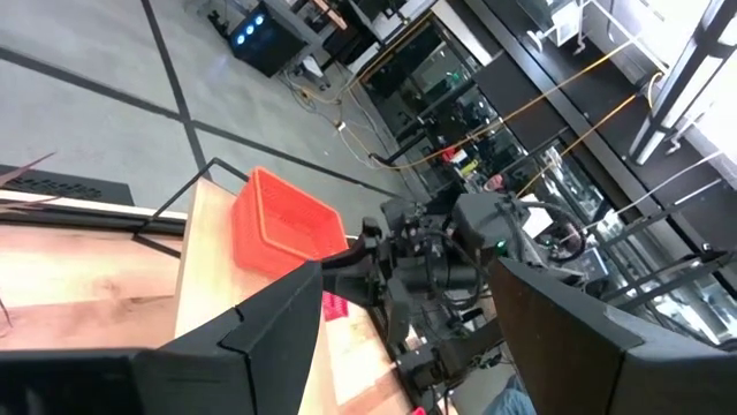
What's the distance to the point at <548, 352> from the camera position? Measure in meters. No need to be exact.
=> That's 0.08 meters.
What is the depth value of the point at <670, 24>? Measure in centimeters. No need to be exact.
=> That's 332 centimeters.
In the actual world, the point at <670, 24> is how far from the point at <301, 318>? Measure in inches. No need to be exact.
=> About 179 inches apart.
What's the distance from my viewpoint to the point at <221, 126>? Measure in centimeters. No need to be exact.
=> About 254 centimeters from the camera.
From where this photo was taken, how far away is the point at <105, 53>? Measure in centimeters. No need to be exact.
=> The point at <105, 53> sits about 204 centimeters away.
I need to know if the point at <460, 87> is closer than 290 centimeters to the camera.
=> no
